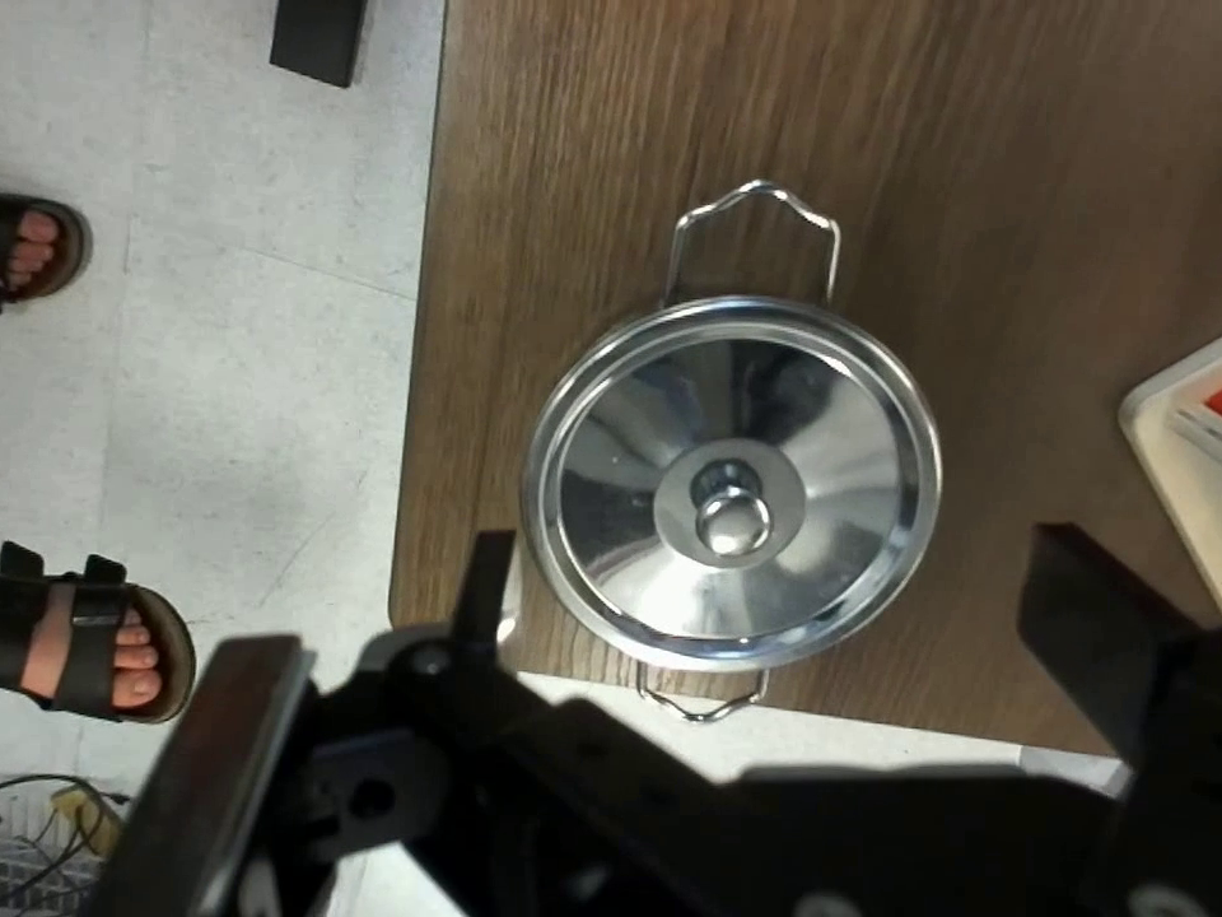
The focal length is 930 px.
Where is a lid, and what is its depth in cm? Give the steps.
Pixel: (735, 473)
Edges: (523, 483), (938, 483)
Apparent span = 938 - 523 = 415 px
Physical span ~ 9.4 cm
Distance from the camera = focal length * physical span / apparent span = 930 * 9.4 / 415 = 21.1 cm
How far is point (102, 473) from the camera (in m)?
0.98
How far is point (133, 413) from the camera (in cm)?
94.8
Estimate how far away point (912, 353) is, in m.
0.23
